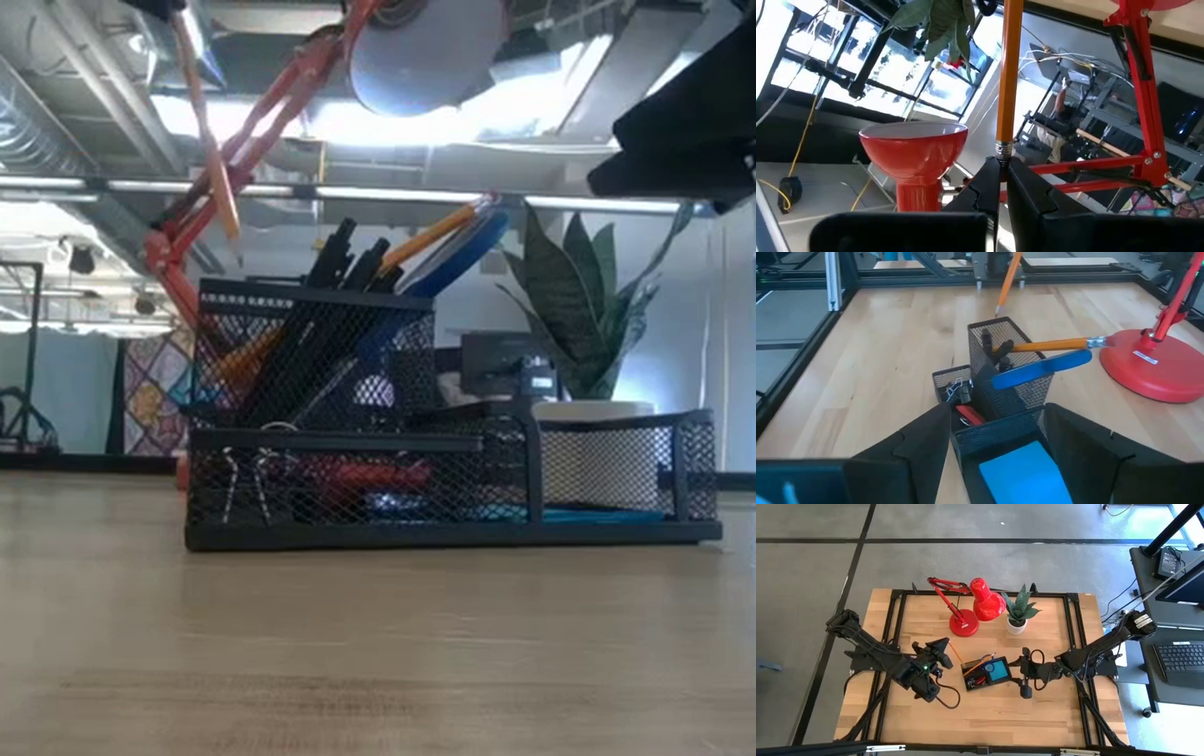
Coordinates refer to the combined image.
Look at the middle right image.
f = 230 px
Query: What vertical offset, in the gripper frame, lies between the blue scissors at pixel (1042, 368) and the gripper's approach axis? Tell me briefly.
Result: Target offset 0.7 centimetres up.
Query: Approach-axis distance from fingertips to the blue scissors at pixel (1042, 368), please. Tell me briefly.
Result: I'd say 5.3 centimetres.
